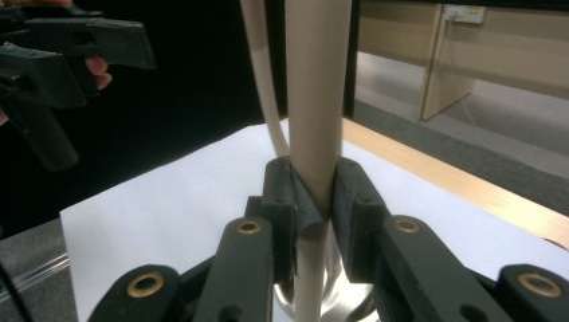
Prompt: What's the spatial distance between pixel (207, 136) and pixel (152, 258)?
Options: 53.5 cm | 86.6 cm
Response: 86.6 cm

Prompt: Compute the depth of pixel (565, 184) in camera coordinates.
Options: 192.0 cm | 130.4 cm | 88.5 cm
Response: 130.4 cm

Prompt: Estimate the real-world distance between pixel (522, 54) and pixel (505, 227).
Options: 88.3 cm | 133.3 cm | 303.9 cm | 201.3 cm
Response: 133.3 cm

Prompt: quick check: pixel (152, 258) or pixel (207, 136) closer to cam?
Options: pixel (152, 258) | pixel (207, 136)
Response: pixel (152, 258)

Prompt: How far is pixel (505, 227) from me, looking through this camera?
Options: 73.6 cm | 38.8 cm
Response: 38.8 cm

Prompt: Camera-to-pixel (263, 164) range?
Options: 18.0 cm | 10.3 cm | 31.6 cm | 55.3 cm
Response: 55.3 cm

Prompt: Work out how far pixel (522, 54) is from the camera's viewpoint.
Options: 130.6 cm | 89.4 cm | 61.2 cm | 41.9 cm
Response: 130.6 cm

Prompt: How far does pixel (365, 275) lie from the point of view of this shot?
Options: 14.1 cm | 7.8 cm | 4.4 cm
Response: 7.8 cm

